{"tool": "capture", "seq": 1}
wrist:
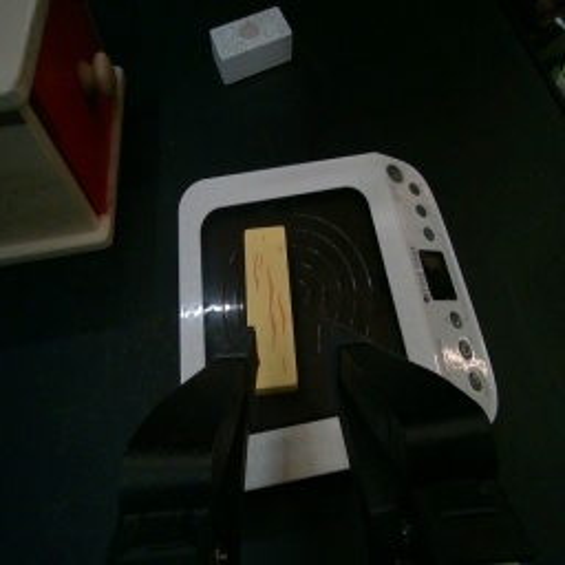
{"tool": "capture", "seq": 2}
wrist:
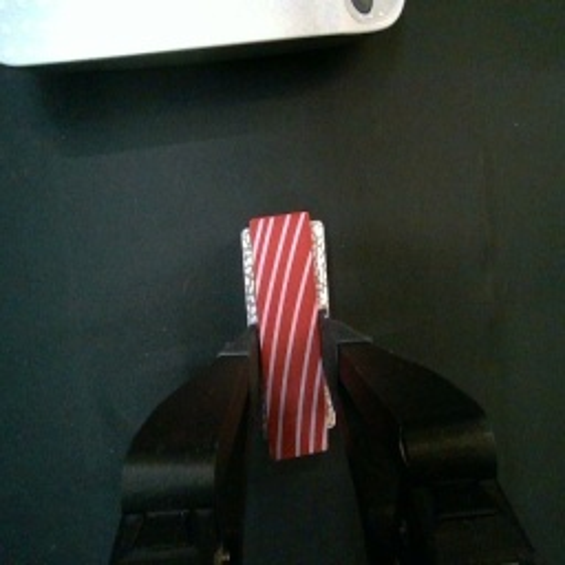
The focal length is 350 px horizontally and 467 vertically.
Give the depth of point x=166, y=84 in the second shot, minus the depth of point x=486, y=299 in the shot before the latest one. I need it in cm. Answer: -7.7 centimetres.
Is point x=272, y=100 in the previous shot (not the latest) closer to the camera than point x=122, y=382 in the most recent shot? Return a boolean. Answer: False
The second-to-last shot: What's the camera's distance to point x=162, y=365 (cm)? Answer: 21.8 centimetres.
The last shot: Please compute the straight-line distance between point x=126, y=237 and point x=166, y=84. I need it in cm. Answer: 5.4 centimetres.
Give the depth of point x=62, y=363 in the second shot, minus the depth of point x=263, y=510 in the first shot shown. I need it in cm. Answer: -3.9 centimetres.
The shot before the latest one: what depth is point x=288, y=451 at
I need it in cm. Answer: 19.0 centimetres.
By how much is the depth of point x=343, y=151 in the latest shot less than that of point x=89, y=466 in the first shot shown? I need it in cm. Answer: 3.2 centimetres.
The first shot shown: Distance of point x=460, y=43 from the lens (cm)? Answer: 32.3 centimetres.
